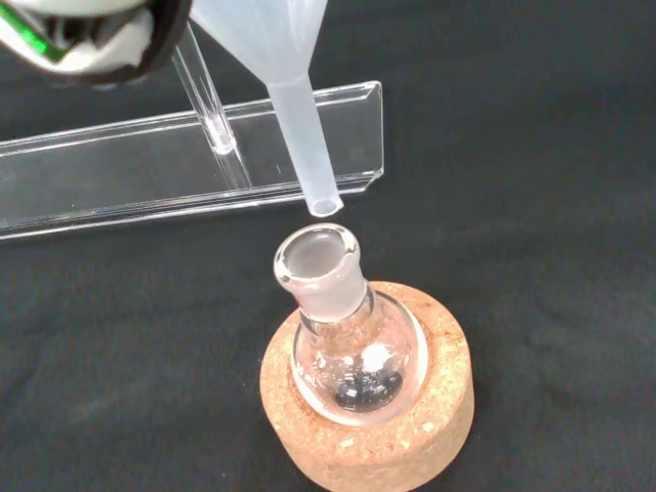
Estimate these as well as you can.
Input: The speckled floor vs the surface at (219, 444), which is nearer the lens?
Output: I don't see a speckled floor.
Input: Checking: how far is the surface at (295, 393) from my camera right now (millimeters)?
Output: It's roughly 228 millimetres from the lens.
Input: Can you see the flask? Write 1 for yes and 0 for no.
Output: 1
